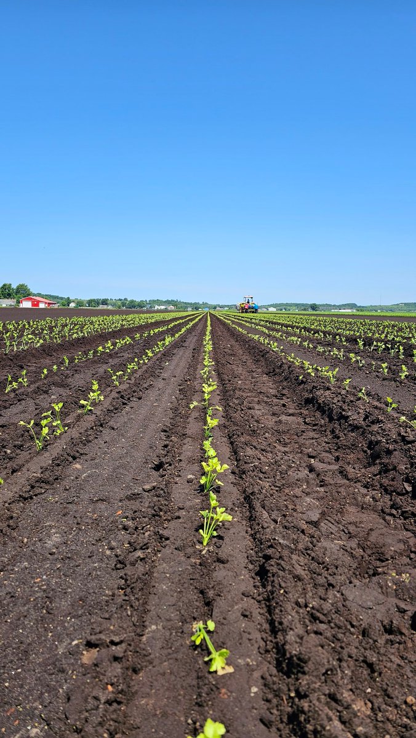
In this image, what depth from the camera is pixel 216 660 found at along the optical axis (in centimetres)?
240

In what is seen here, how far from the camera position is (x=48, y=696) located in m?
2.33

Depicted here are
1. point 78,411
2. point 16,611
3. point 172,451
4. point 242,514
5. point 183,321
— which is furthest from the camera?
point 183,321

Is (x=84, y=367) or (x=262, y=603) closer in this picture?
(x=262, y=603)

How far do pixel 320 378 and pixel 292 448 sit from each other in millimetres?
4541

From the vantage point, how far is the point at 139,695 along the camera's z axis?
7.60 ft

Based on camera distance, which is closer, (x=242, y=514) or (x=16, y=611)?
(x=16, y=611)

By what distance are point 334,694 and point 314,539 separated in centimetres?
171

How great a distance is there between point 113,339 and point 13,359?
8.02 m

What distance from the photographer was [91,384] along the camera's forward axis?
10.3 metres

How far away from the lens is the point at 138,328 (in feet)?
100

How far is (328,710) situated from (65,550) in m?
2.47

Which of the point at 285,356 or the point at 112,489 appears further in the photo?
the point at 285,356

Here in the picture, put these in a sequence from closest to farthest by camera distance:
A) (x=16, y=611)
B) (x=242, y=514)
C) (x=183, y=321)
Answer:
(x=16, y=611), (x=242, y=514), (x=183, y=321)

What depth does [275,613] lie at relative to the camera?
2873 mm

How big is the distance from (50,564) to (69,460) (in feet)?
7.29

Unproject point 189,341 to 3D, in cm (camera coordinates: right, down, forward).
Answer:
(-107, -166, 2378)

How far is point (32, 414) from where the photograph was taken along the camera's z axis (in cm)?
771

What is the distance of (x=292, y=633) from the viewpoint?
2.69m

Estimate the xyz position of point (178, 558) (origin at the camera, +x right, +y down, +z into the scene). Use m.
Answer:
(-0.26, 1.68, 3.57)

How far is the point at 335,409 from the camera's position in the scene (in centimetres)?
780

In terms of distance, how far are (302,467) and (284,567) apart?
257 cm

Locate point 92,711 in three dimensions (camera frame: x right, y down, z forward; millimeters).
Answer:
(-641, 1907, 2232)
